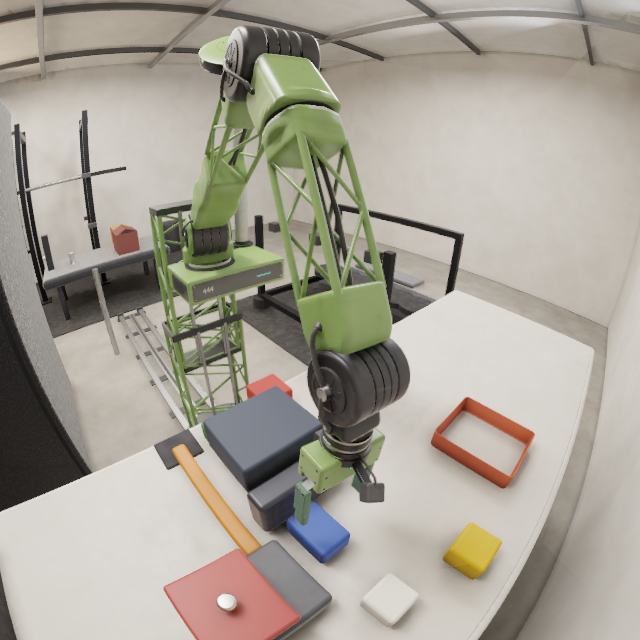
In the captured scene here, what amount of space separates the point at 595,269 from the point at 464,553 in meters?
4.37

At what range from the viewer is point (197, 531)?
1.661ft

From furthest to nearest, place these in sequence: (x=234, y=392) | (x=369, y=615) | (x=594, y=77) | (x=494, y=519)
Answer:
(x=594, y=77)
(x=234, y=392)
(x=494, y=519)
(x=369, y=615)

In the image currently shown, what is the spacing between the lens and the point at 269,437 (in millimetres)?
584

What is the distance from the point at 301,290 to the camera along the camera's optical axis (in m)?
0.36

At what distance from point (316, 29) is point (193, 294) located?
4413 millimetres

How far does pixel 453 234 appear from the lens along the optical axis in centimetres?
257.6

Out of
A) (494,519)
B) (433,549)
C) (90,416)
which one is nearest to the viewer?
(433,549)

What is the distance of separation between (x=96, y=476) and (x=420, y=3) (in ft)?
13.60

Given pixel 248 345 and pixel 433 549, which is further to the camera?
pixel 248 345

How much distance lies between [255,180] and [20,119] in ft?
15.33

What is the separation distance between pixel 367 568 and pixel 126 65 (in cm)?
638.2

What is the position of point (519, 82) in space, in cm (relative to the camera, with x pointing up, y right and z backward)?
(311.3, 261.5, -298.3)

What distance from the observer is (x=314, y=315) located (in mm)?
340

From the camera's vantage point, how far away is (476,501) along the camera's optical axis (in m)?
0.57

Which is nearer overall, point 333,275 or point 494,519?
point 333,275

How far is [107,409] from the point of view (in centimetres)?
191.1

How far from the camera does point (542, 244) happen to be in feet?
11.91

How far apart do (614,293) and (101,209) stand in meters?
7.62

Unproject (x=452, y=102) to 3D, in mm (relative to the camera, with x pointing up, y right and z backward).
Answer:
(3151, 1920, -3806)

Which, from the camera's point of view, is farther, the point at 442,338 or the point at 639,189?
the point at 639,189

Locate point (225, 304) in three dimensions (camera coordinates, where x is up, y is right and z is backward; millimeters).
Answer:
(67, -411, -1398)

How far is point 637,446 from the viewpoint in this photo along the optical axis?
898 mm
